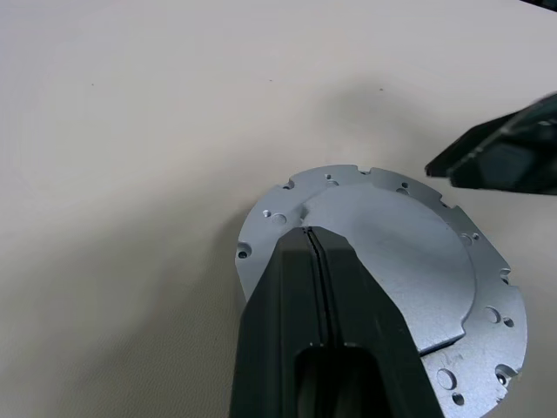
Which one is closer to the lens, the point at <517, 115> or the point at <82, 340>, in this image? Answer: point at <517, 115>
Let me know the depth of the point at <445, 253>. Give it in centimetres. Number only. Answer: 11.7
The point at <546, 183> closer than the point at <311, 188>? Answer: Yes
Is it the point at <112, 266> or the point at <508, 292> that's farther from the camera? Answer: point at <112, 266>
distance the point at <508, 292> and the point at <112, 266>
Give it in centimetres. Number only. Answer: 14.6
